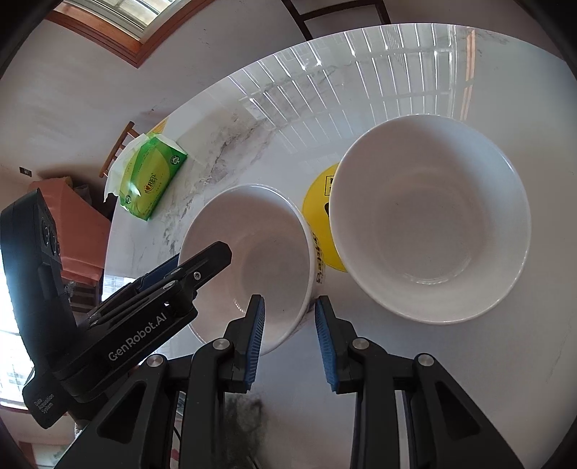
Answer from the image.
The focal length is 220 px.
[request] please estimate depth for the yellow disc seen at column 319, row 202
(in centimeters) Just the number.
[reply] 18.5
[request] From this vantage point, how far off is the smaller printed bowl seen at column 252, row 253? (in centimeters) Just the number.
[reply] 18.3
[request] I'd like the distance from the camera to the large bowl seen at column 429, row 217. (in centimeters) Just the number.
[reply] 13.8
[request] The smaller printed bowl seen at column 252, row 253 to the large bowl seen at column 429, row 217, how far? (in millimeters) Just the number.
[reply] 143
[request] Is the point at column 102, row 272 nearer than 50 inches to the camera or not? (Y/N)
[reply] N
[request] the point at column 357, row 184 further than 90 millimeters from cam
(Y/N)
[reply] Y
